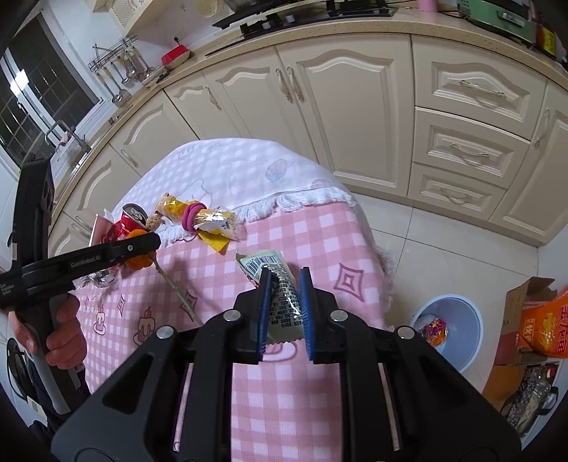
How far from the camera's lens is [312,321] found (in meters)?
0.078

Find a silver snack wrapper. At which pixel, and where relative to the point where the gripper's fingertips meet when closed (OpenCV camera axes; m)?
(280, 295), offset (-0.004, 0.005, -0.015)

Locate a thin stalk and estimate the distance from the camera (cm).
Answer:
(175,288), 20.8 cm

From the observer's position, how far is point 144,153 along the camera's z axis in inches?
38.84

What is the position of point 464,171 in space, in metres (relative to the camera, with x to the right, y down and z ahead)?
(0.606, -0.162, 0.548)

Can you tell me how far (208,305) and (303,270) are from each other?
0.120 m

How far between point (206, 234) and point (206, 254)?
0.021 metres

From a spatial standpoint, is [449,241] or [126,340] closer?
[126,340]

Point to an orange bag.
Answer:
[539, 319]

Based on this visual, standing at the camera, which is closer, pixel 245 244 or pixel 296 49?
pixel 245 244

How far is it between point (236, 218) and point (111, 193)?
108.6cm

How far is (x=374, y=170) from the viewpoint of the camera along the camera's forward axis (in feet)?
2.687

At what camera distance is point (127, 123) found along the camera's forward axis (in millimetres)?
849

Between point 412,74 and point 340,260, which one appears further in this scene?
point 412,74

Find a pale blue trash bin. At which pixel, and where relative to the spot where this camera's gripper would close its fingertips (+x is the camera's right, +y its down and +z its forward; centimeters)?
(451, 324), offset (57.1, 32.8, 40.2)

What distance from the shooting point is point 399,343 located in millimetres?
60

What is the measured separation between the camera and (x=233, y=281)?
0.624 ft

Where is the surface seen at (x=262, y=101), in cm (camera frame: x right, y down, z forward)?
(-9.2, -46.4, 77.4)

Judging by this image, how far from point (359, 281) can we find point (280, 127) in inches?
33.15

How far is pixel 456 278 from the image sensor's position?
26.12 inches

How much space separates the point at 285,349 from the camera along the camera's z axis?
5.61 inches
